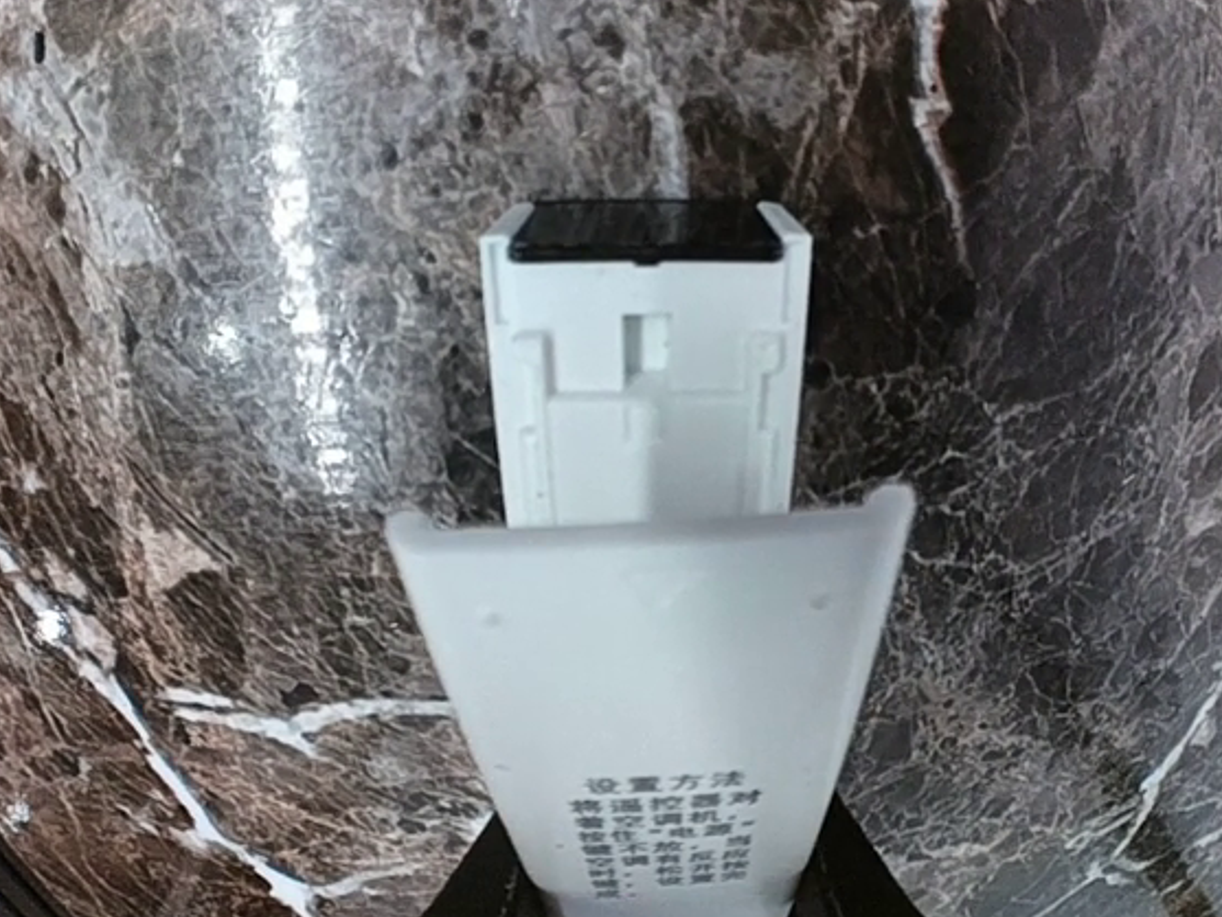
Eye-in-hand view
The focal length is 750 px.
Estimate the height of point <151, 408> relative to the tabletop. 0.0 inches
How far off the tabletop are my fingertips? 0.9 inches
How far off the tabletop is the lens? 3.4 inches
